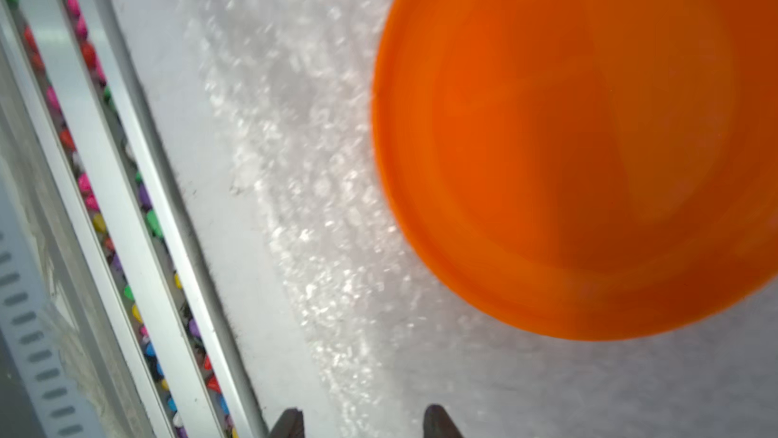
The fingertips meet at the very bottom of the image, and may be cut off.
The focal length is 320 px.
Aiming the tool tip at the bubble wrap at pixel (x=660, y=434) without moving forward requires 0.127 m right and 0.039 m down.
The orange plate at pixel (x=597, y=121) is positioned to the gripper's right.
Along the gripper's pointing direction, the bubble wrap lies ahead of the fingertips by 0.026 m.
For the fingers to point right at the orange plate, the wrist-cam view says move up.
